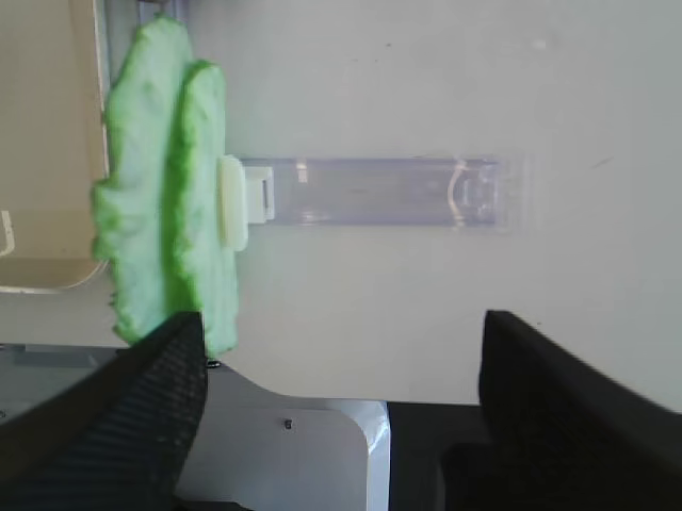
Depth to the point at (409, 322), please.
Options: 183.5 centimeters | 97.3 centimeters | 51.6 centimeters | 27.3 centimeters
27.3 centimeters

Give me the depth of the point at (522, 451).
Options: 21.2 centimeters | 9.9 centimeters
9.9 centimeters

Which is the more faraway one, the point at (494, 267) or the point at (227, 290)?
Options: the point at (227, 290) | the point at (494, 267)
the point at (494, 267)

